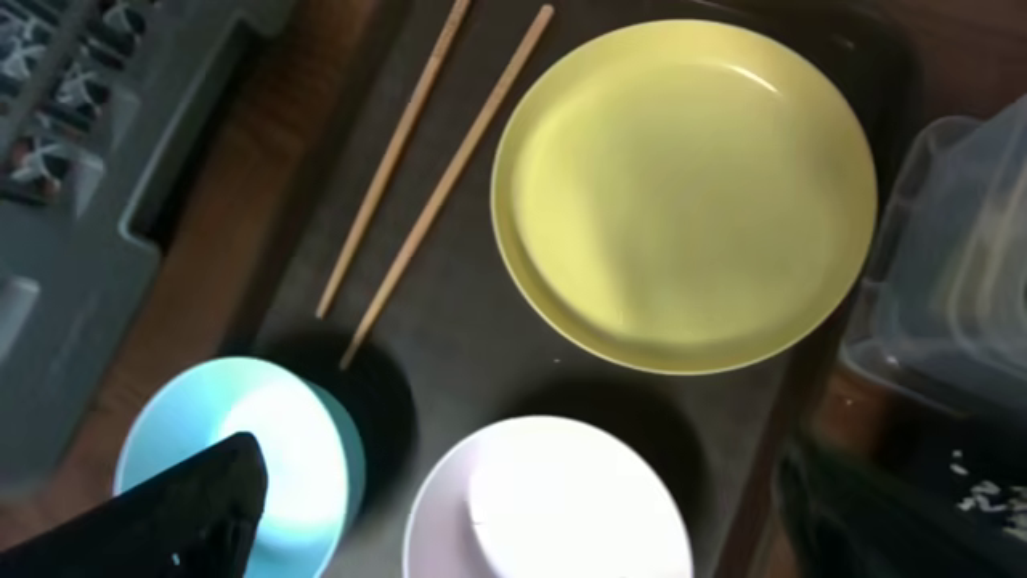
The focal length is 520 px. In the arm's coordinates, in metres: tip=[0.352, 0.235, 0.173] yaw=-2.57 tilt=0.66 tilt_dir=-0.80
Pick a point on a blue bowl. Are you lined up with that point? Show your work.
Blue bowl: pixel (236, 394)
Spot straight below the gripper: (557, 432)
Gap right in the picture ≈ -0.171 m
Gap up in the picture ≈ 0.016 m
Picture right, in the arm's axes = (cos(yaw), sin(yaw)) = (cos(-2.57), sin(-2.57)) = (-0.841, -0.541)
Picture up, in the arm's axes = (-sin(yaw), cos(yaw)) = (0.541, -0.841)
Move = gap right × picture right + gap up × picture up = -0.171 × (-0.841, -0.541) + 0.016 × (0.541, -0.841) = (0.152, 0.079) m
New position = tip + move = (0.352, 0.235) + (0.152, 0.079) = (0.504, 0.314) m
Distance to move = √(0.152² + 0.079²) = 0.171 m
Lined up (within 0.02 m)? 0.171 ≥ 0.02, so no
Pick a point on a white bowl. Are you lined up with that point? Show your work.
White bowl: pixel (543, 504)
Spot straight below the gripper: (557, 432)
Gap right in the picture ≈ -0.010 m
Gap up in the picture ≈ -0.036 m
Picture right, in the arm's axes = (cos(yaw), sin(yaw)) = (cos(-2.57), sin(-2.57)) = (-0.841, -0.541)
Picture up, in the arm's axes = (-sin(yaw), cos(yaw)) = (0.541, -0.841)
Move = gap right × picture right + gap up × picture up = -0.010 × (-0.841, -0.541) + (-0.036) × (0.541, -0.841) = (-0.011, 0.036) m
New position = tip + move = (0.352, 0.235) + (-0.011, 0.036) = (0.341, 0.271) m
Distance to move = √((-0.011)² + 0.036²) = 0.038 m
Lined up (within 0.02 m)? 0.038 ≥ 0.02, so no
